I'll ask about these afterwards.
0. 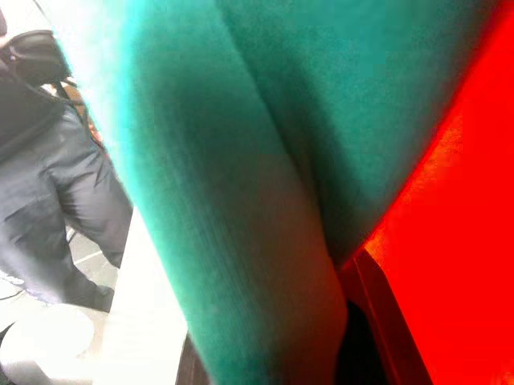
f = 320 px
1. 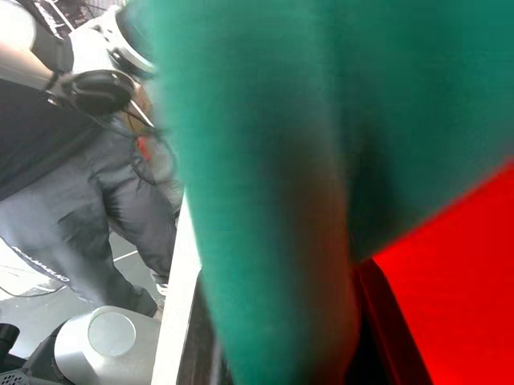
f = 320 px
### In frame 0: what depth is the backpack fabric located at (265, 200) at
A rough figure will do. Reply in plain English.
It's roughly 5 cm from the lens.

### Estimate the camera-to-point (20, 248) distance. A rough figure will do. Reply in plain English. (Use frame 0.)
Depth: 64 cm.

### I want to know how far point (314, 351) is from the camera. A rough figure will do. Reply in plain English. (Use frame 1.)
Point (314, 351) sits about 6 cm away.

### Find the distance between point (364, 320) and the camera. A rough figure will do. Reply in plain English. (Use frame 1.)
Approximately 6 cm.

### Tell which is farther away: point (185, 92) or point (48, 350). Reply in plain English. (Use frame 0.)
Point (48, 350) is further.

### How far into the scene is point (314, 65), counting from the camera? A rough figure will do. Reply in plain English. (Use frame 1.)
The camera is 5 cm from point (314, 65).

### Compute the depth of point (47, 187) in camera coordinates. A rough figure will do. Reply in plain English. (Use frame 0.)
Somewhere near 65 cm.

